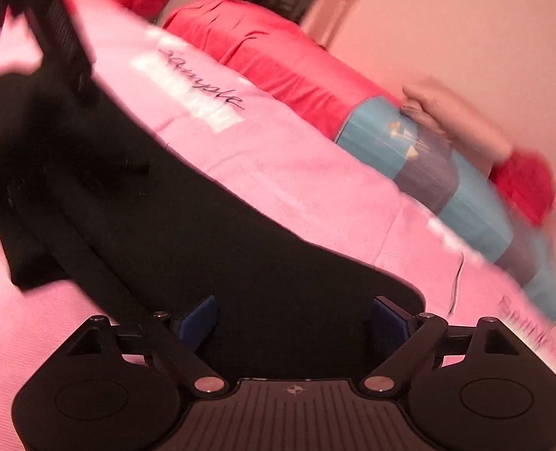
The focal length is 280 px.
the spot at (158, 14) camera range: 146.2cm.
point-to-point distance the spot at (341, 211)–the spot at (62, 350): 26.4cm.
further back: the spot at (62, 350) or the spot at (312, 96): The spot at (312, 96).
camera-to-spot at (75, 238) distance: 14.3cm.
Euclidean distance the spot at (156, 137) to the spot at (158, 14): 197.2cm.
